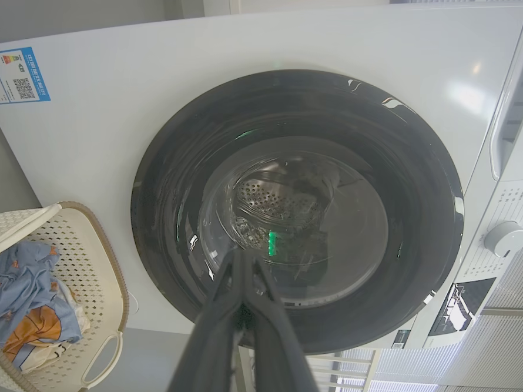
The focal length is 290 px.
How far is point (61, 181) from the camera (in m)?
0.461
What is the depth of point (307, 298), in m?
0.514
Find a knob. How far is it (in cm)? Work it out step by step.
Location: (505, 238)
Edges: (492, 252), (519, 225)
Size in pixels = √((519 - 492)² + (252 - 225)²) = 38 px
True size ≈ 5.0 cm
Depth = focal length × true size / size in pixels = 290 × 5.0 / 38 = 38.2 cm
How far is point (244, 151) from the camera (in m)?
0.397
